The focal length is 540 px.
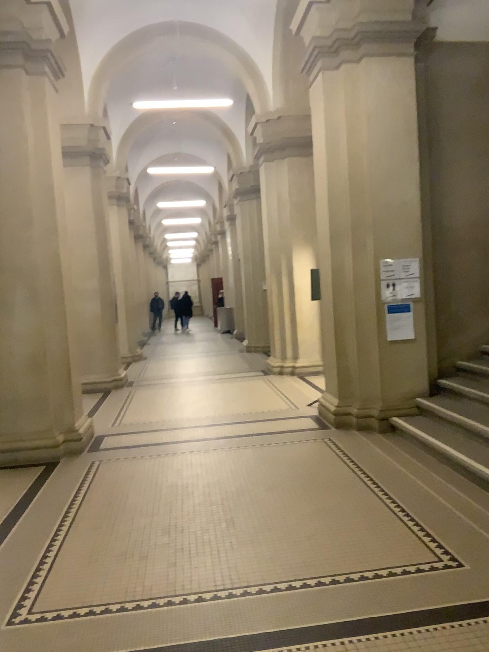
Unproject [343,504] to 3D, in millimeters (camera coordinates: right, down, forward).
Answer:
(720, 1329, 3902)

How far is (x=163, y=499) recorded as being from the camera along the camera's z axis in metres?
4.21

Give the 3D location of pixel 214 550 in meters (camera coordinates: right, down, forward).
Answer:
(-0.18, 1.41, 3.32)

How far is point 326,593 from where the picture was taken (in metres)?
2.78

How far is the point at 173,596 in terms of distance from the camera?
2848 mm

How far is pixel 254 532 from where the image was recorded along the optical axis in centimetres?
354

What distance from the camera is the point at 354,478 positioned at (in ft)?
14.4

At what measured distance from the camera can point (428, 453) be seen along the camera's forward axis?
480 centimetres

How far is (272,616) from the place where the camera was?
2629 millimetres

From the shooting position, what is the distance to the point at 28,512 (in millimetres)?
4074

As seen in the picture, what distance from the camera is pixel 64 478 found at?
4.78 m

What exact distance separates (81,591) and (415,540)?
1956 millimetres

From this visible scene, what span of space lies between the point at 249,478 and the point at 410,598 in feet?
6.59

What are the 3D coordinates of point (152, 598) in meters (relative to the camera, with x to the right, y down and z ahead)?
(-0.47, 1.46, 2.84)
